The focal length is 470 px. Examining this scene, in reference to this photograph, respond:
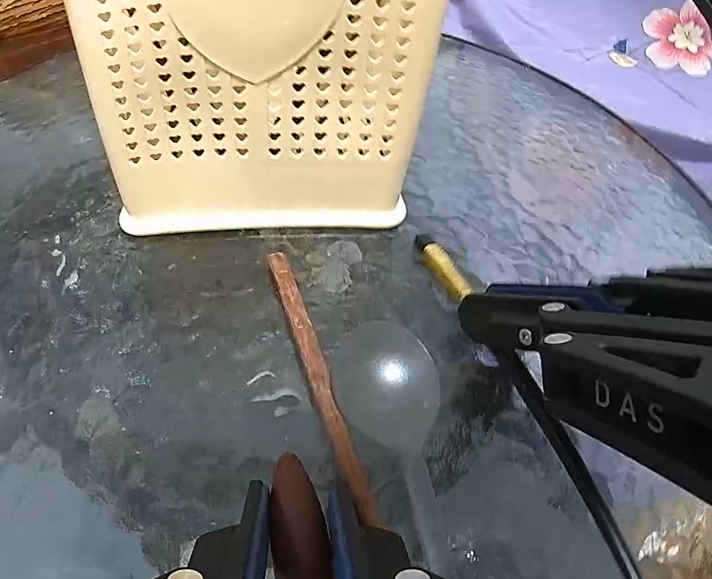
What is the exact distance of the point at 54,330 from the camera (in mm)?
157

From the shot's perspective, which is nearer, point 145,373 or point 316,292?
point 145,373

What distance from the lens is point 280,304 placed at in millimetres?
178

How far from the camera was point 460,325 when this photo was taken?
0.596ft

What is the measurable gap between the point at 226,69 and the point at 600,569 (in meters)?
0.21

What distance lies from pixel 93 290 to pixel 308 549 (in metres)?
0.14

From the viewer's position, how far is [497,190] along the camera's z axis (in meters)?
0.26

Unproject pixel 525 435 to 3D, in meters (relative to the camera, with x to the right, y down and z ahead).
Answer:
(0.060, 0.049, 0.150)

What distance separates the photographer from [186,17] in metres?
0.13

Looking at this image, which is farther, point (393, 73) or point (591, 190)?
point (591, 190)

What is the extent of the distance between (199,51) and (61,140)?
197 millimetres

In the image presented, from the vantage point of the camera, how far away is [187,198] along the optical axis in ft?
0.63

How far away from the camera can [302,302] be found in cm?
17.6

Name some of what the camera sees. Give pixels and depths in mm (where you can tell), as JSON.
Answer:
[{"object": "glass bench", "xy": [0, 357]}, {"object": "brown chopstick", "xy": [315, 379], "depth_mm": 152}, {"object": "upright cream utensil holder", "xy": [261, 61], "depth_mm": 149}]

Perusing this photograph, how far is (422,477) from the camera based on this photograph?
13.4cm

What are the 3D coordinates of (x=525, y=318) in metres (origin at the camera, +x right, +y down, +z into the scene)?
(0.053, 0.007, 0.140)

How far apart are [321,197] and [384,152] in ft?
0.11

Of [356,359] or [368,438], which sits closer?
[368,438]
